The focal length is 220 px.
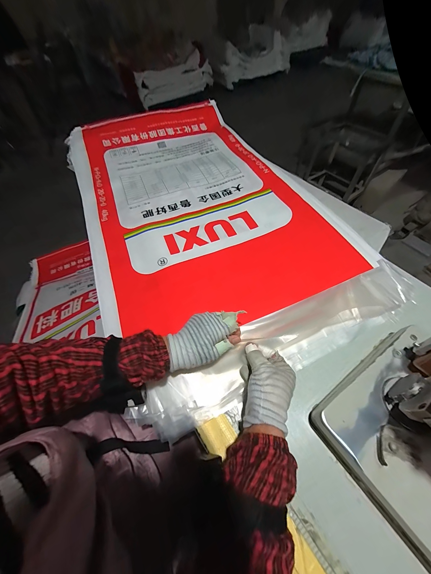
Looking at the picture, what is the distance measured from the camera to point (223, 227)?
0.56 meters

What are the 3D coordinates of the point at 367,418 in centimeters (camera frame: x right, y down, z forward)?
(21.0, 18.1, 30.2)

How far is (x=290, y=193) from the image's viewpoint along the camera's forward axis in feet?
1.94

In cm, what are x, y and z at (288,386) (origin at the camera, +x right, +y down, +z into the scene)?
(10.4, 14.0, 30.9)

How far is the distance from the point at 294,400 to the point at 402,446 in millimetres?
137

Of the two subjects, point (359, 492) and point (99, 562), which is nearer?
point (99, 562)

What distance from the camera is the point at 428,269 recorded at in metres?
1.42

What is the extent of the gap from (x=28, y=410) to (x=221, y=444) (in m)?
0.26

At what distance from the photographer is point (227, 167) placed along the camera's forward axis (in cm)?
69.3

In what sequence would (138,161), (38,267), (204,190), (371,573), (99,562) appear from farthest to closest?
1. (38,267)
2. (138,161)
3. (204,190)
4. (371,573)
5. (99,562)

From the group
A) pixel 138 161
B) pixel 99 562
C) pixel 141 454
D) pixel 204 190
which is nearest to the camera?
pixel 99 562

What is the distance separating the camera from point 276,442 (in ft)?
0.84

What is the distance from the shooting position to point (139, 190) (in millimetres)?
647

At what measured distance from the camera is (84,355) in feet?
0.96

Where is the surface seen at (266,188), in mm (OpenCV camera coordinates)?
(143, -280, 620)

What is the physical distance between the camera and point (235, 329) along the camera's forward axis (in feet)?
1.17

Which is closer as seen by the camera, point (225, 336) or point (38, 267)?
point (225, 336)

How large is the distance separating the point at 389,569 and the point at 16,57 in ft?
10.01

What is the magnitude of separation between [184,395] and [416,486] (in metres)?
0.32

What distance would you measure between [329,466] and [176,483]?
28.5cm

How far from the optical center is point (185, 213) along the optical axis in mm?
588

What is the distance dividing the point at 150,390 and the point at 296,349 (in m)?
0.27

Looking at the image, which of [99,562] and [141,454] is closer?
[99,562]
